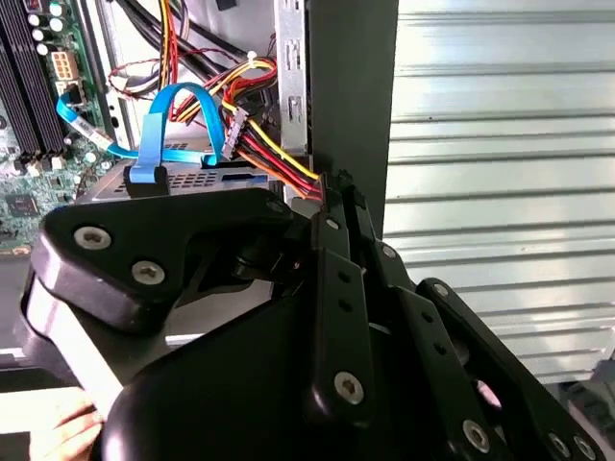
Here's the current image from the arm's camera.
In terms of distance to the camera, between the point at <274, 399> and the point at <508, 360> the larger belongs to the point at <508, 360>.
In the comparison between the point at <392, 48> and the point at <226, 362>, the closer to the camera is the point at <226, 362>.
As far as I can tell, the point at <360, 173> is one hundred seventy-eight millimetres from the camera.
Of the point at <16, 124> and the point at <506, 216>, the camera is closer to the point at <16, 124>.
The segment joining the point at <392, 48> and the point at <274, 399> has a length of one hundred forty-one millimetres.
